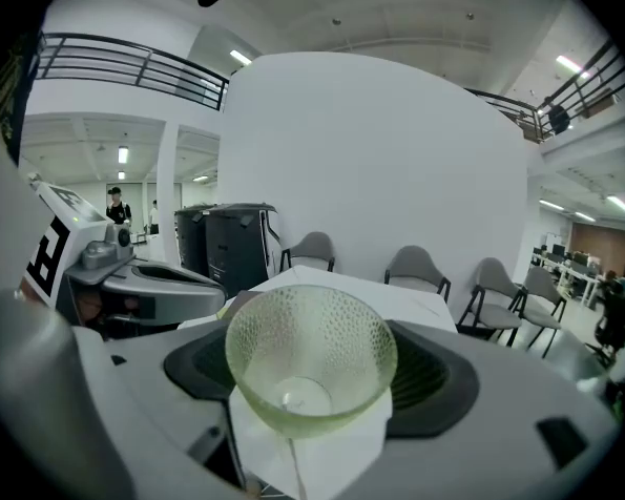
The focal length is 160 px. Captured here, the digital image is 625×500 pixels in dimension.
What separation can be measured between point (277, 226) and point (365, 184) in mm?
975

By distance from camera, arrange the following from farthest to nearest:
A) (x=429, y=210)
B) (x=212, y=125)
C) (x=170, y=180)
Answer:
(x=212, y=125) → (x=170, y=180) → (x=429, y=210)

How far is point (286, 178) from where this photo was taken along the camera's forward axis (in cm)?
171.5

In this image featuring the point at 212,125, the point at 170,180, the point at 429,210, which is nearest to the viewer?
the point at 429,210

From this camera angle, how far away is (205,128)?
1.94 m

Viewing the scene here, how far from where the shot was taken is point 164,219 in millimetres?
1774

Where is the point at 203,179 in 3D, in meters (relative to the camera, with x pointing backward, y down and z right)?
(-5.559, -2.968, -4.599)

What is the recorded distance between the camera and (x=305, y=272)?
0.76 m

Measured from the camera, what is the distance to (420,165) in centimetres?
109.1

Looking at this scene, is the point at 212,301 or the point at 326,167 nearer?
the point at 212,301

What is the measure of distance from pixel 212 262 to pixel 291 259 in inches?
32.62

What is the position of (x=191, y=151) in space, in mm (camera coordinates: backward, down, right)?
(-3024, -2462, -3046)

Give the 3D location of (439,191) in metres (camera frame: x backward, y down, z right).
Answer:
(-1.066, -0.479, 1.056)

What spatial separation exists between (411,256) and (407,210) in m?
0.40

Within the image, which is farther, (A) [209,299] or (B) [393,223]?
(B) [393,223]

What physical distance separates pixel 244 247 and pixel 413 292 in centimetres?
126.5

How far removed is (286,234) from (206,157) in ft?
13.53

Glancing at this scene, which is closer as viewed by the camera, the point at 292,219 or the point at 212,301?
the point at 212,301

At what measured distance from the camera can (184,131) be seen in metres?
1.81

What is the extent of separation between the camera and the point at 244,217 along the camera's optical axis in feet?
4.11

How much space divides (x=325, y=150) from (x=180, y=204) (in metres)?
7.27

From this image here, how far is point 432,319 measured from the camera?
0.41m

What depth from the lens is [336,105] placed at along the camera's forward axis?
127.9 cm
